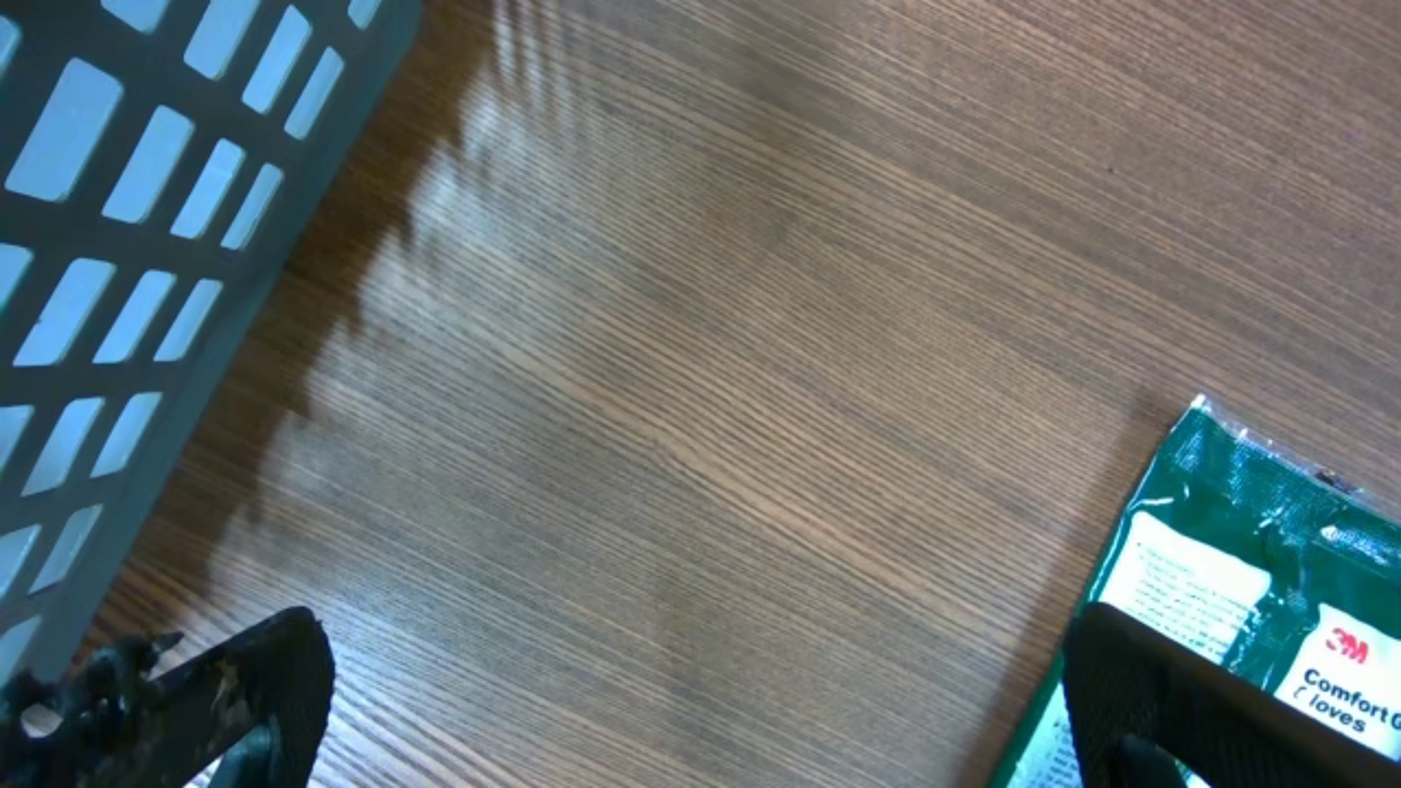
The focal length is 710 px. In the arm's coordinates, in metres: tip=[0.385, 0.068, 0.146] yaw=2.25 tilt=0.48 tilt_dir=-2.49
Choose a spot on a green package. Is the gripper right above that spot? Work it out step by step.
Green package: pixel (1248, 565)
Spot straight below the gripper: (691, 499)
Gap right in the picture ≈ 0.199 m
Gap up in the picture ≈ -0.021 m
Picture right, in the arm's axes = (cos(yaw), sin(yaw)) = (cos(2.25), sin(2.25)) = (-0.628, 0.778)
Picture up, in the arm's axes = (-sin(yaw), cos(yaw)) = (-0.778, -0.628)
Move = gap right · picture right + gap up · picture up = 0.199 · (-0.628, 0.778) + (-0.021) · (-0.778, -0.628) = (-0.109, 0.168) m
Target = tip + move = (0.385, 0.068) + (-0.109, 0.168) = (0.276, 0.236) m
Distance to move = √((-0.109)² + 0.168²) = 0.200 m
Lined up (within 0.02 m)? 0.200 ≥ 0.02, so no
